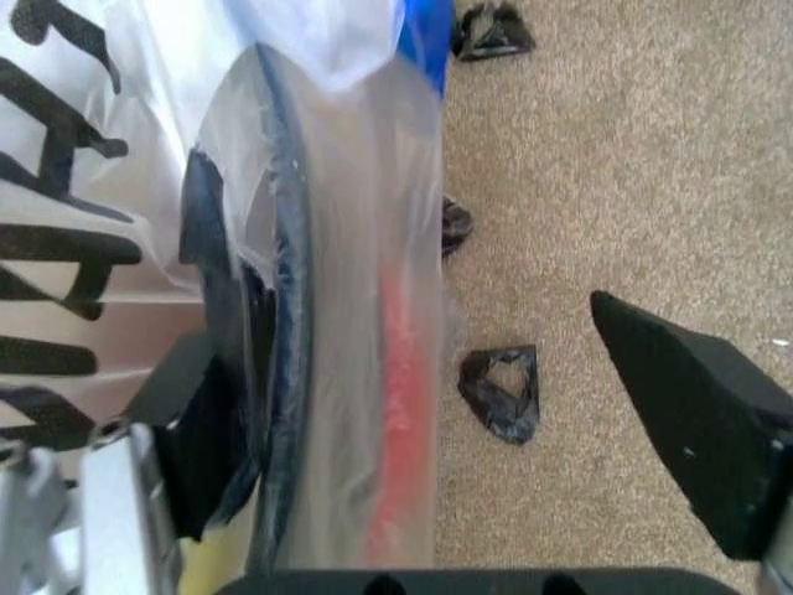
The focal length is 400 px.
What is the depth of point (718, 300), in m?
0.291
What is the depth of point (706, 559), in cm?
26.8
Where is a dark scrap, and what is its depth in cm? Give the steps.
Location: (511, 415)
Edge pixels: (464, 399), (537, 393)
Size in the image = √((537 − 464)² + (399 − 393)²) = 73 px
Real size ≈ 5.7 cm
Distance from the camera = focal length × real size / size in the image = 400 × 5.7 / 73 = 31.2 cm
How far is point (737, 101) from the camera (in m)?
0.306
